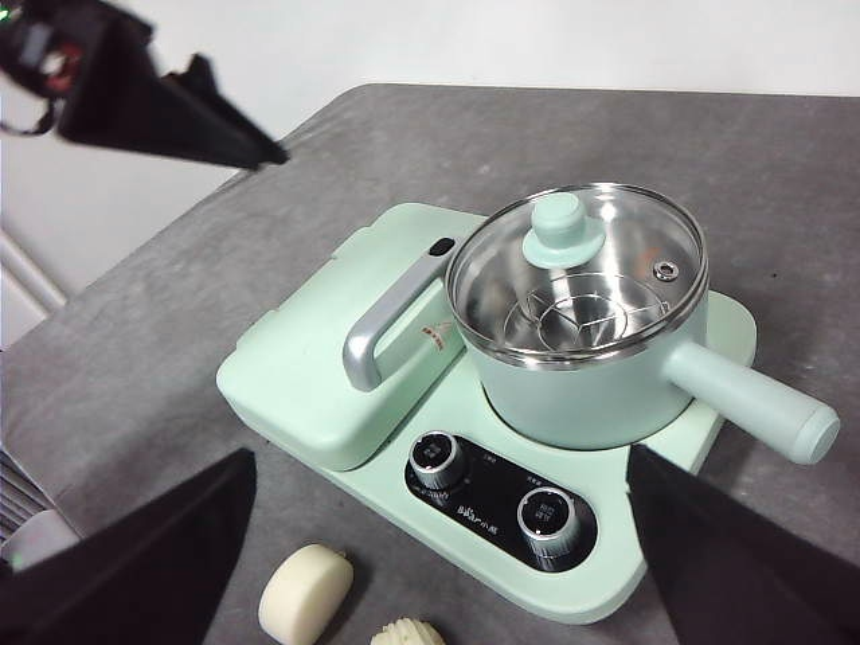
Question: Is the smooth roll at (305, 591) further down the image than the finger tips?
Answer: yes

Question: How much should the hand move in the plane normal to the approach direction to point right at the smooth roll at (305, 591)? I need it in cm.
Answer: left 9 cm, down 23 cm

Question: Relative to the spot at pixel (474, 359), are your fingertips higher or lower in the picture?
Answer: lower

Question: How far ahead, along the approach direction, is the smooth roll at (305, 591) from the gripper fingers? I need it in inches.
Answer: around 8 in

